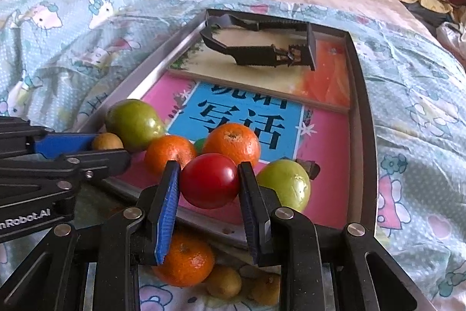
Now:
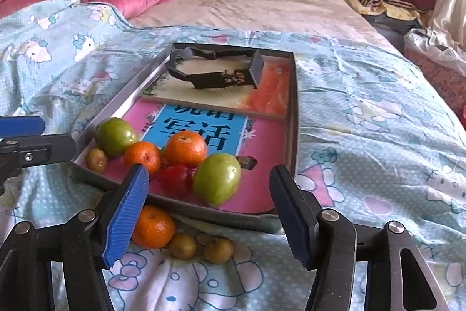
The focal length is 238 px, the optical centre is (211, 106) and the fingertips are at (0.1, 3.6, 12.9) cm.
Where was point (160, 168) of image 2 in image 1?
[197, 176]
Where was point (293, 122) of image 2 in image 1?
[361, 117]
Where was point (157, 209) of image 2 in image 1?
[191, 238]
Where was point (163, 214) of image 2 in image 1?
[199, 245]
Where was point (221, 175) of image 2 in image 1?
[289, 190]
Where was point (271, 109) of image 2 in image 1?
[332, 98]
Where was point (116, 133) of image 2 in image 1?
[135, 121]
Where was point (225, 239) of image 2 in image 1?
[277, 276]
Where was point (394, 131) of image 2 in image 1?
[455, 139]
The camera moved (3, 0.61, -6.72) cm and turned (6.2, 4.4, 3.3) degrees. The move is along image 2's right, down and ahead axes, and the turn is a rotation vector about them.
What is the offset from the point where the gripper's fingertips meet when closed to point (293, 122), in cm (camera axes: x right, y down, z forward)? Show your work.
In image 1: (361, 117)
Lens distortion: too large to triangulate
Estimated depth: about 26.3 cm
Right of the camera: about 9.4 cm
Down from the camera: about 1.8 cm
Offset = (right, down, depth) - fingertips = (9.4, 1.8, 26.3) - (0.1, 3.6, 12.9) = (9.3, -1.8, 13.4) cm
Would closing now pinch that exact spot? no
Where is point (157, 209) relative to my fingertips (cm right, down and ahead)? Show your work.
In image 1: (191, 238)
Lens distortion: noticeable, but triangulation still works here
Corrected for the turn = (191, 238) rotated by (-6.2, -4.4, -3.3) degrees = (179, 277)
Shift in y = 277 - 209 = 68 px
Pixels from centre = 277 - 106 = 171 px
Depth = (focal length * move down - pixels from centre * move ahead) / shift = (238 * 0.61 - 171 * (-6.72)) / 68 = (145.18 - (-1149.12)) / 68 = 1294.3 / 68 = 19.0 cm
Right of the camera: about -4.8 cm
Down from the camera: about 9.0 cm
Offset = (right, down, depth) - fingertips = (-4.8, 9.0, 19.0) - (0.1, 3.6, 12.9) = (-4.9, 5.4, 6.1) cm
Would closing now pinch that exact spot? no
